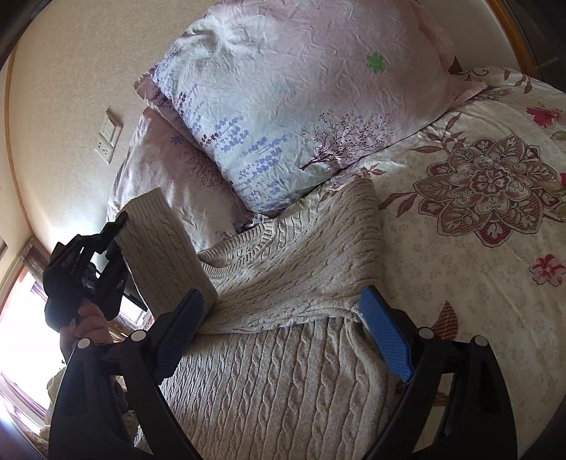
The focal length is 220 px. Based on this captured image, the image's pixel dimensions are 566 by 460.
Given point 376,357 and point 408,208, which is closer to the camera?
point 376,357

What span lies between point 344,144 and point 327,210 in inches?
3.93

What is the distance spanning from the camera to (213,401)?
161mm

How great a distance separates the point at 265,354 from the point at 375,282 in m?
0.113

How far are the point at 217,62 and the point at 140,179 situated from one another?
271 millimetres

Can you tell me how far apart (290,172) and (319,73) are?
0.482 ft

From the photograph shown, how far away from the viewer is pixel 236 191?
0.369 meters

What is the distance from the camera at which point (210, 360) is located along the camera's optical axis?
0.216 meters

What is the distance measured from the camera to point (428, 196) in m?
0.163

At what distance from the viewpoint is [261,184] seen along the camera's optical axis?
1.092 feet

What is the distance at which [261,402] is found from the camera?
13.2 centimetres

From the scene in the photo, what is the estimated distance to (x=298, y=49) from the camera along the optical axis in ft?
0.591

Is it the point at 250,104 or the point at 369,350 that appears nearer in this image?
the point at 369,350

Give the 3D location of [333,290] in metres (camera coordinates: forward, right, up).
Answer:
(0.150, 0.037, -0.044)

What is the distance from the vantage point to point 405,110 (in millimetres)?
204

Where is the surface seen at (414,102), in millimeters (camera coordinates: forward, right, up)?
(194, 158, 152)

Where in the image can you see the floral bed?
[478, 219]

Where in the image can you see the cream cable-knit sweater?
(283, 372)

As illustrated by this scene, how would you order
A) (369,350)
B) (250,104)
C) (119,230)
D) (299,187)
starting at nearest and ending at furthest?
(369,350) < (119,230) < (250,104) < (299,187)
